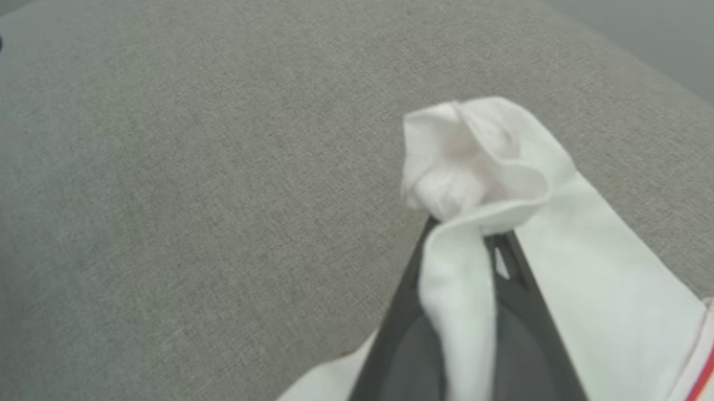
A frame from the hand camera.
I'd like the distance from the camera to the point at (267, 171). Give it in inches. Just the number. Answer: 11.4
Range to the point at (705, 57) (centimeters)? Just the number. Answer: 45.1
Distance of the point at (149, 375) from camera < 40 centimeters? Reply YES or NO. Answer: YES.
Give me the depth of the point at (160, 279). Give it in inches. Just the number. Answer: 10.6
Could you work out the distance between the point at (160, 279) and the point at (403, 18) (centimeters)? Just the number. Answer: 23.9
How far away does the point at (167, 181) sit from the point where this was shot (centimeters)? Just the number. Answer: 30.5
